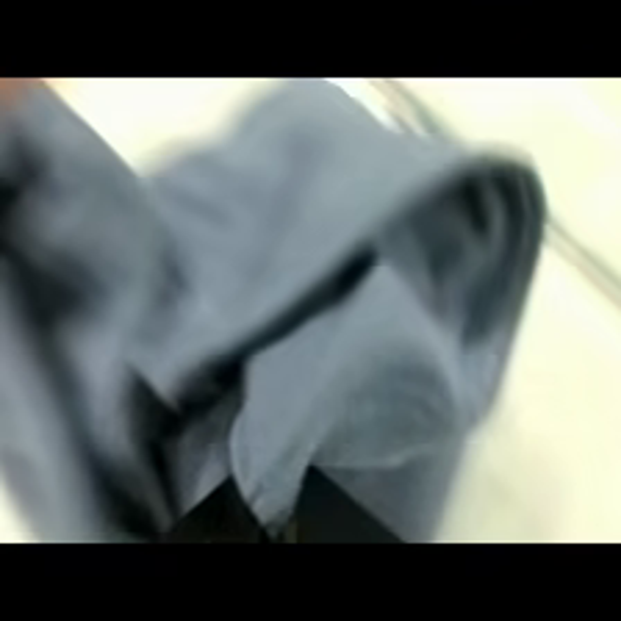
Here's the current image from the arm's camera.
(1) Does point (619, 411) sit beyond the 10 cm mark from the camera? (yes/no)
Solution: yes
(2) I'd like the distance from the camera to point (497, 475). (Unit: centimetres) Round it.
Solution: Close to 23 cm.
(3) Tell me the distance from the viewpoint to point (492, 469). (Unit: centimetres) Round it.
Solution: Looks like 23 cm.
